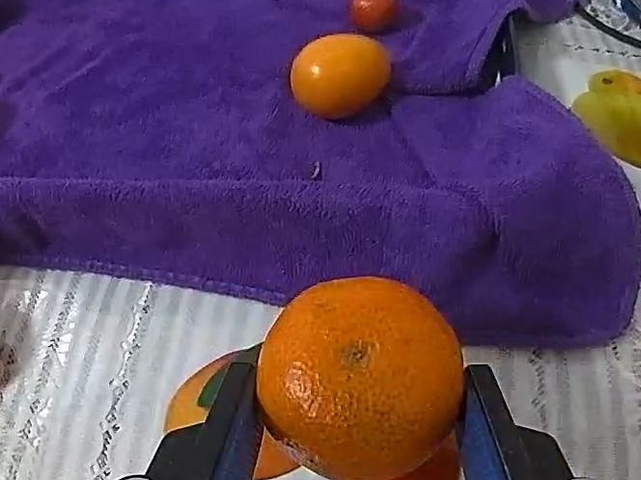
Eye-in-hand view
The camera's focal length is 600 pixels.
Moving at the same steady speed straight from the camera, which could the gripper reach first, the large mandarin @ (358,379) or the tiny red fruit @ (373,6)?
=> the large mandarin
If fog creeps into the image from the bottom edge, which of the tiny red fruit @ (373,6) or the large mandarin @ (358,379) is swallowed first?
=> the large mandarin
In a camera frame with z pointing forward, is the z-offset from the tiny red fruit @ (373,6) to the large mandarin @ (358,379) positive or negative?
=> negative
